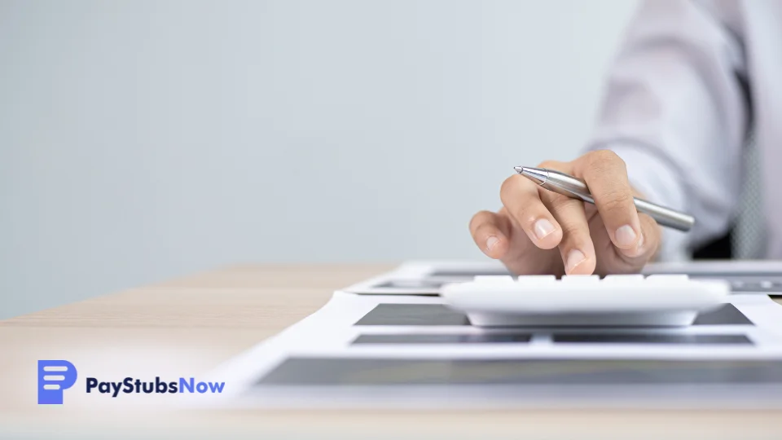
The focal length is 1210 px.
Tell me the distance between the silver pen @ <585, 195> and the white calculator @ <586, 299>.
244 millimetres
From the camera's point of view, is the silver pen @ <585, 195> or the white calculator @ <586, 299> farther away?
the silver pen
